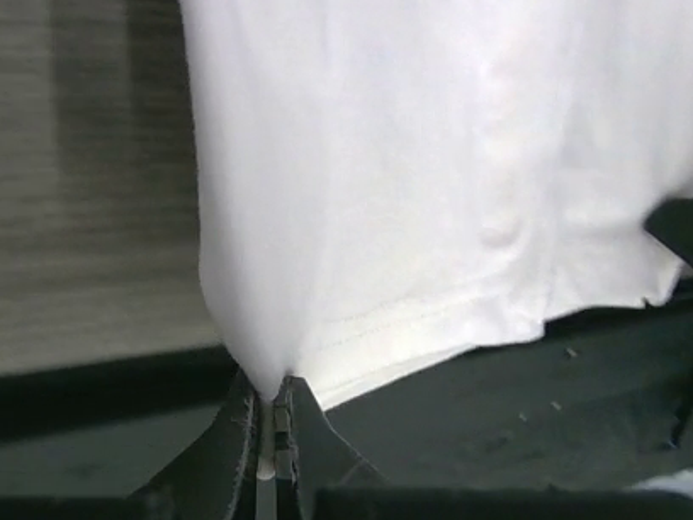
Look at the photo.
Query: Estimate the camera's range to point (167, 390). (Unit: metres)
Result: 0.184 metres
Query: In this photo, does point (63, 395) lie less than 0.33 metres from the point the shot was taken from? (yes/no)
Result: yes
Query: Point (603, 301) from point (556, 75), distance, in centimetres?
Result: 9.1 centimetres
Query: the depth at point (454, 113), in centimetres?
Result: 18.2 centimetres
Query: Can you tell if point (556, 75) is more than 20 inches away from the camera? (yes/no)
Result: no
